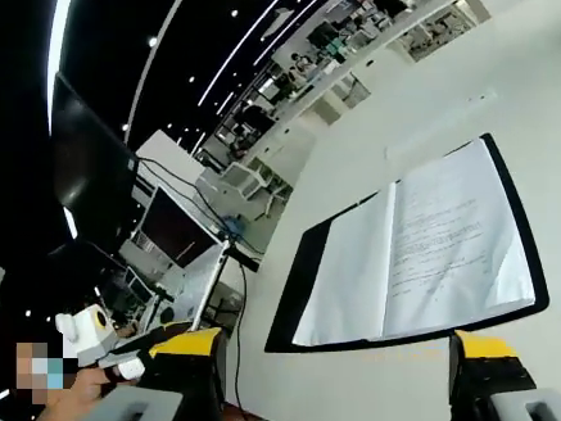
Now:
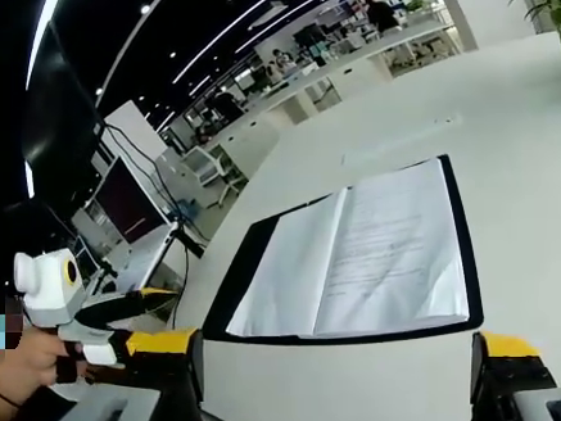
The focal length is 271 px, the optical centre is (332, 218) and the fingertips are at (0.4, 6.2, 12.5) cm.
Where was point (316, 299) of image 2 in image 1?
[381, 300]
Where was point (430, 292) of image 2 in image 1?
[495, 279]
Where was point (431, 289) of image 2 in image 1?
[497, 276]
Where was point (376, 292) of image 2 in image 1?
[441, 285]
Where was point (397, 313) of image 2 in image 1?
[464, 305]
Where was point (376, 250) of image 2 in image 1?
[435, 243]
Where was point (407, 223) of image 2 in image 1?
[462, 211]
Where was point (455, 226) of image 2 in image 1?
[510, 207]
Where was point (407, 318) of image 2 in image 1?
[475, 309]
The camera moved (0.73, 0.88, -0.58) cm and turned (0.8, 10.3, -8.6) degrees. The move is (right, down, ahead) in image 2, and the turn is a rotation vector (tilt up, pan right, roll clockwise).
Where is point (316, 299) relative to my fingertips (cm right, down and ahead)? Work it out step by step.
In image 1: (381, 300)
Lens distortion: small
With the camera's turn undone = (381, 300) rotated by (-0.8, -10.3, 8.6) degrees = (319, 306)
Parallax in y = 306 − 299 = 7 px, too small to triangulate
Depth by eye ≈ 35.5 cm
Right of the camera ≈ -2.1 cm
Down from the camera ≈ 10.9 cm
From the fingertips = (right, down, depth) − fingertips = (-2.1, 10.9, 35.5) − (0.4, 6.2, 12.5) = (-2.5, 4.7, 23.0) cm
Would closing now pinch that exact spot? no
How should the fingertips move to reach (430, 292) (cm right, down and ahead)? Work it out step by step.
In image 1: (495, 279)
Lens distortion: too large to triangulate
Depth by eye ≈ 26.5 cm
Right of the camera ≈ 10.3 cm
Down from the camera ≈ 7.7 cm
From the fingertips = (right, down, depth) − fingertips = (10.3, 7.7, 26.5) − (0.4, 6.2, 12.5) = (9.9, 1.5, 14.0) cm
Would closing now pinch that exact spot? no
